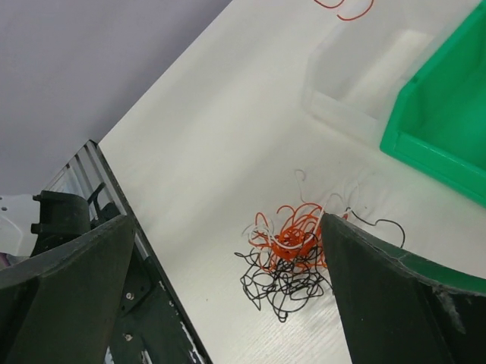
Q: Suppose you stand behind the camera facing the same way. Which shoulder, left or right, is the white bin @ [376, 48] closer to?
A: right
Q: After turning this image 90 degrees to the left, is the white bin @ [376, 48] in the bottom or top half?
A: top
